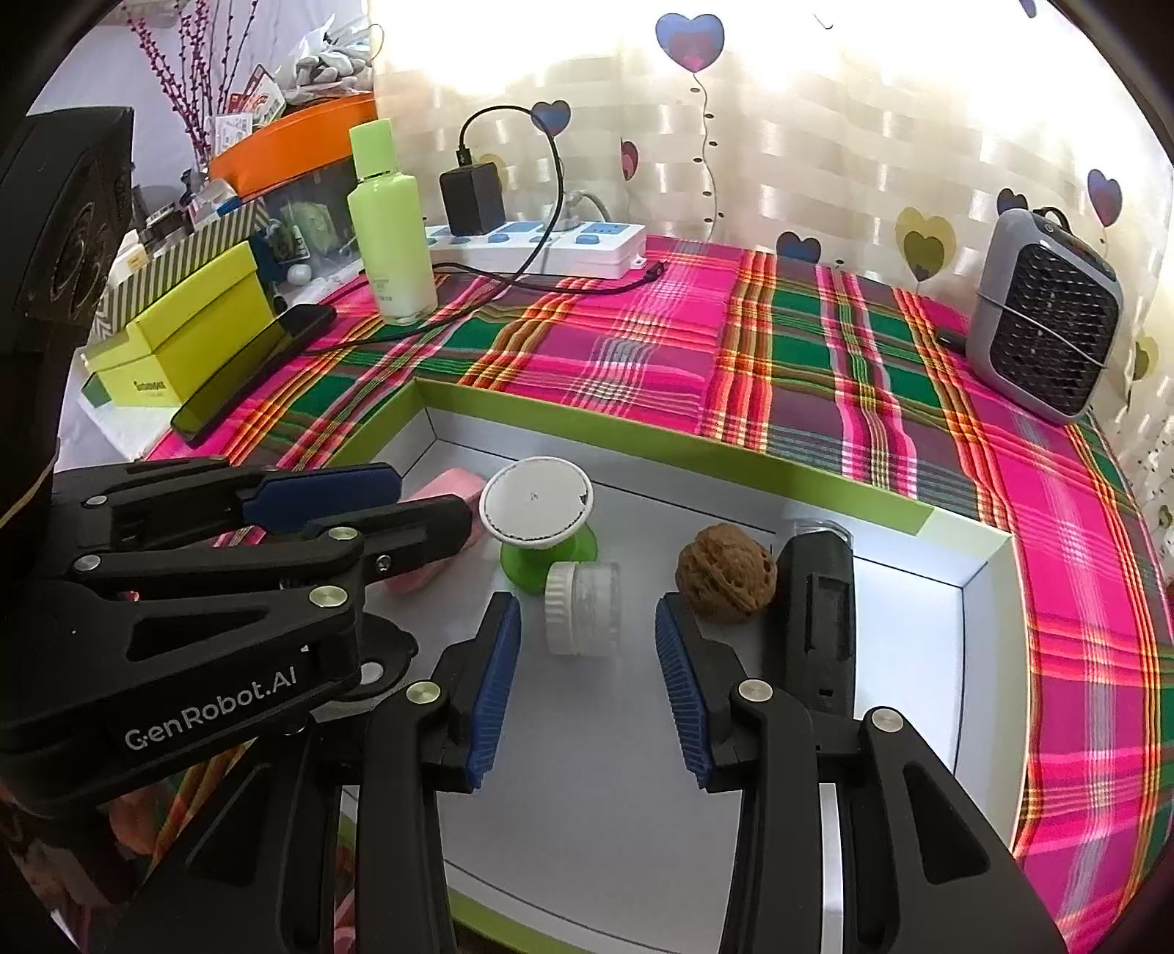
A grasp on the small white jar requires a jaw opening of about 2.0 centimeters.
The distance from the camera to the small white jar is 11.5 centimeters.
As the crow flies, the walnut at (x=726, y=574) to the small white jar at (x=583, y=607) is 4.0 centimeters.
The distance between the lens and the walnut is 11.9 centimeters.
